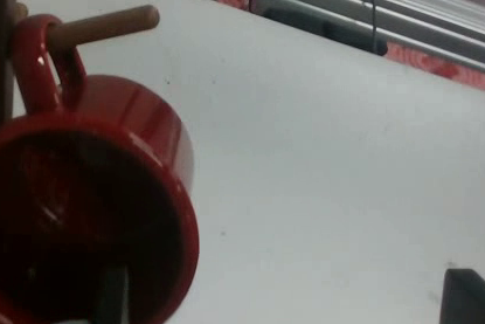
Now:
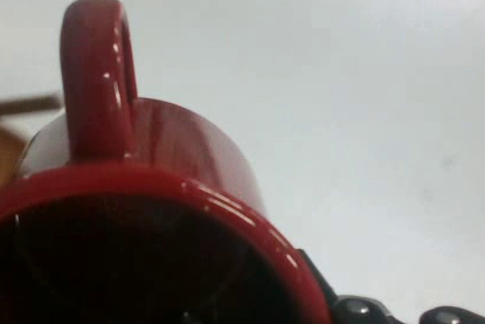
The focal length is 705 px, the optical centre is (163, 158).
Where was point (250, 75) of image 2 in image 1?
[261, 179]
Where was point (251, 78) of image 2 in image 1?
[262, 182]
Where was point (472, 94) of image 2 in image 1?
[469, 195]
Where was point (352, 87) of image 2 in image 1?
[356, 189]
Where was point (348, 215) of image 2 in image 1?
[362, 313]
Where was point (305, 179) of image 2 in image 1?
[319, 278]
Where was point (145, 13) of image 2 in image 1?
hidden
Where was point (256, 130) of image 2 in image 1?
[269, 231]
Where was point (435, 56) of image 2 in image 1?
[431, 160]
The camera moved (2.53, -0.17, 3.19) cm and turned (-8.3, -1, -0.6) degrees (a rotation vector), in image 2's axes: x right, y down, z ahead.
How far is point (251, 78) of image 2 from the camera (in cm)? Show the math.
Match in image 1: (262, 182)
Lens distortion: small
Corrected for the turn = (262, 182) rotated by (8.3, 1, 0.6) degrees = (275, 81)
Shift in x = 275 - 251 = 24 px
Pixels from centre = 275 - 163 = 112 px
Depth = (focal length * move right - pixels from centre * move ahead) / shift = (705 * 2.53 - 112 * 3.19) / 24 = (1783.65 - 357.28) / 24 = 1426.37 / 24 = 59.4 cm
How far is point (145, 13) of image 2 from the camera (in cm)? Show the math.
Match in image 1: hidden, so can't triangulate
Depth by eye ≈ 60.8 cm
